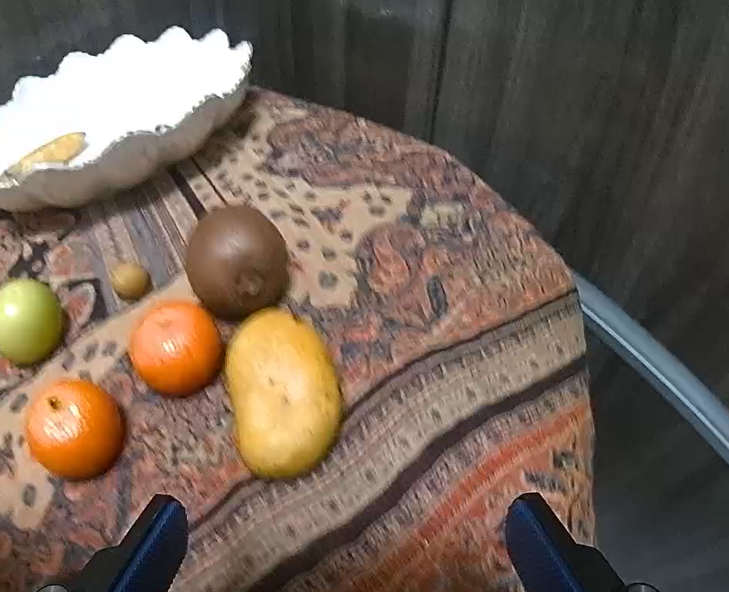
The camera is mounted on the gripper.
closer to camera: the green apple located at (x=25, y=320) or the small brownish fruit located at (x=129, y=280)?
the green apple
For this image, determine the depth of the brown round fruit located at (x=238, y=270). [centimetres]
~22.8 centimetres
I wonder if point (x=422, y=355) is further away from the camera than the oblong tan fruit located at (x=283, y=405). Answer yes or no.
yes
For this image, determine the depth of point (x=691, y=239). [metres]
~0.263 metres
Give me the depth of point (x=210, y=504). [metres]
~0.182 metres
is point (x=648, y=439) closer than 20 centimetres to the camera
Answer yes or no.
no
